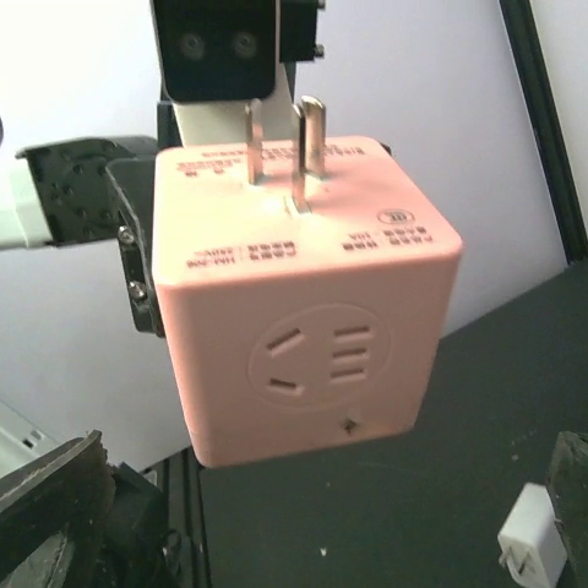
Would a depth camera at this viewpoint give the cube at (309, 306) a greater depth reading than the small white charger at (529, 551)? No
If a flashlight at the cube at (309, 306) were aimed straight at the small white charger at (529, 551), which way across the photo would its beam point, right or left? Right
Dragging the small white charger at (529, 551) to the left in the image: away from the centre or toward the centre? Toward the centre
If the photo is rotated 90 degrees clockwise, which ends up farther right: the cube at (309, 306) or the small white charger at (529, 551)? The cube
